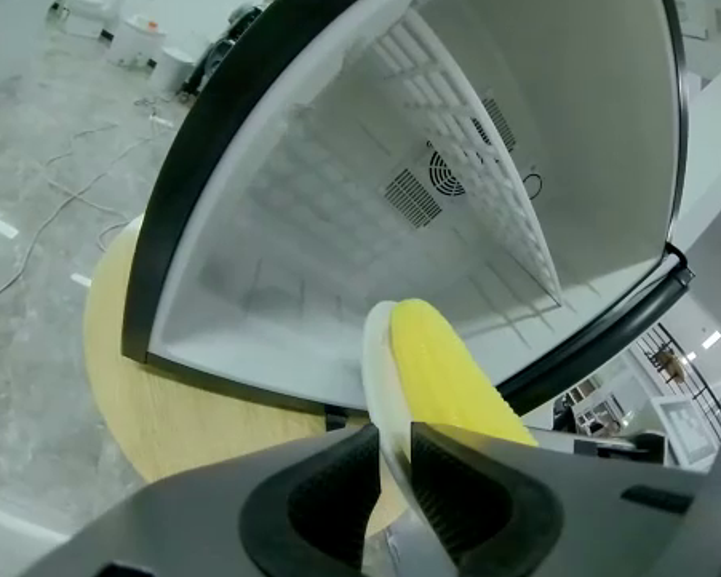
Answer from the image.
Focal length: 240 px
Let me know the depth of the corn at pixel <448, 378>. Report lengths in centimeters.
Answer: 12.0
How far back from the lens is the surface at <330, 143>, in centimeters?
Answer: 26.8
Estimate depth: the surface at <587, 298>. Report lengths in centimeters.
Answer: 24.5
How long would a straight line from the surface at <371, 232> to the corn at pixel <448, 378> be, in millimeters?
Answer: 269
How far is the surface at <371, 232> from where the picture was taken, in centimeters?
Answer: 35.3
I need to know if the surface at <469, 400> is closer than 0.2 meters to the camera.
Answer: Yep
